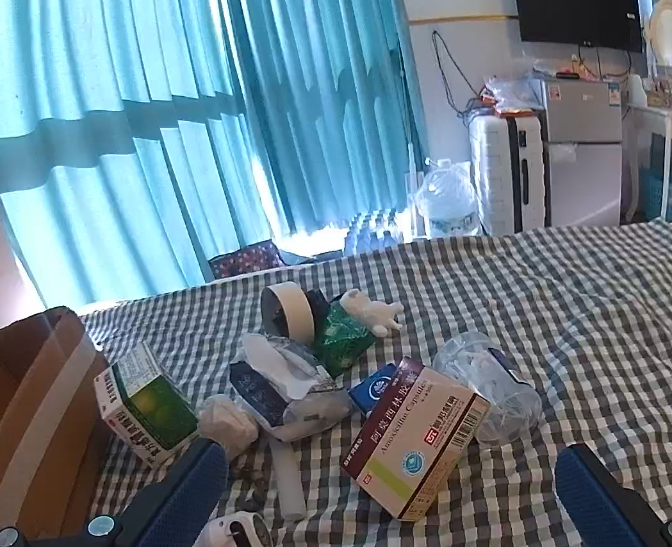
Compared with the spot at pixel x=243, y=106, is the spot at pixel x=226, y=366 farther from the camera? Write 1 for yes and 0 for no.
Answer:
0
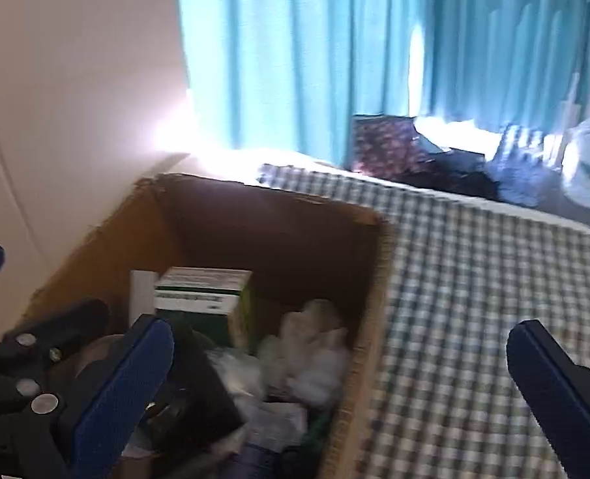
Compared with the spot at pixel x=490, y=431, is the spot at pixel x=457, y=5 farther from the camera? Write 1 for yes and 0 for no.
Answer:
1
